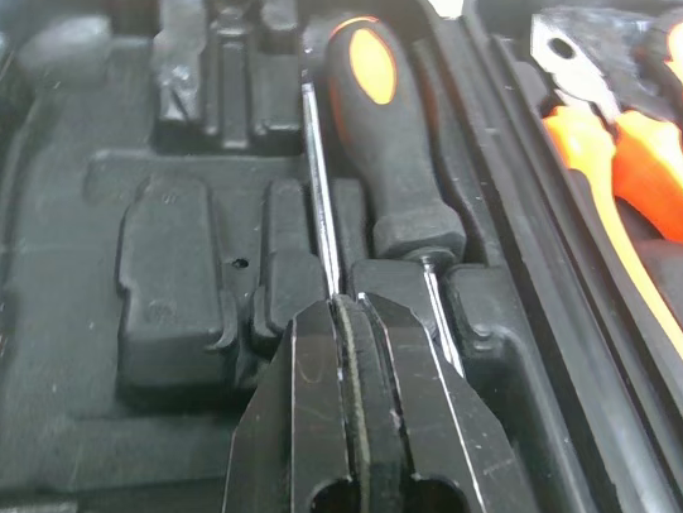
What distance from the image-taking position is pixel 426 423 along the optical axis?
2.43 inches

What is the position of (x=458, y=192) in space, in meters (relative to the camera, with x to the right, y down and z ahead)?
(0.031, -0.017, 0.132)

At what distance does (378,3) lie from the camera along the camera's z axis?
0.172 meters

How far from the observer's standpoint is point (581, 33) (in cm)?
18.3

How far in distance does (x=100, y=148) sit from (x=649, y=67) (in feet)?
0.595

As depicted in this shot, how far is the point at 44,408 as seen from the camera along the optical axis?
98 millimetres

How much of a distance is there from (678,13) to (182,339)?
208mm

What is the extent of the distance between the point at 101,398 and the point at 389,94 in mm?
106

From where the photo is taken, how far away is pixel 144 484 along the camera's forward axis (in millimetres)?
93

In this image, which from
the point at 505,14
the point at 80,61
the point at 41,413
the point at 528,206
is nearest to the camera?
the point at 41,413

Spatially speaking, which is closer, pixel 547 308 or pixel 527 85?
pixel 547 308

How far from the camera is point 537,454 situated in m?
0.101

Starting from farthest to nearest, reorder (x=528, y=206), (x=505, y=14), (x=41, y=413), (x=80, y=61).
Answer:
(x=505, y=14)
(x=80, y=61)
(x=528, y=206)
(x=41, y=413)

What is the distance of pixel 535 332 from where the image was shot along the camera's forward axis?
113 millimetres

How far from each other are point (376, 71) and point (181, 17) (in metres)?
0.064

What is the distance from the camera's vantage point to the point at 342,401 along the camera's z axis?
2.53 inches

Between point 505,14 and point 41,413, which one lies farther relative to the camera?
point 505,14

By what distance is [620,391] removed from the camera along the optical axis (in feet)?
0.343

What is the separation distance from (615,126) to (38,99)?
0.176 metres

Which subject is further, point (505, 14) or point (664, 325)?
point (505, 14)

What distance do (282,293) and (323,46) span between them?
0.102 meters

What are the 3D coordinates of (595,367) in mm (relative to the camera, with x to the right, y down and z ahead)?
(53, 23, 106)

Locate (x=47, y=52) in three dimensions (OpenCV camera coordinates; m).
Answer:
(-0.092, -0.064, 0.150)
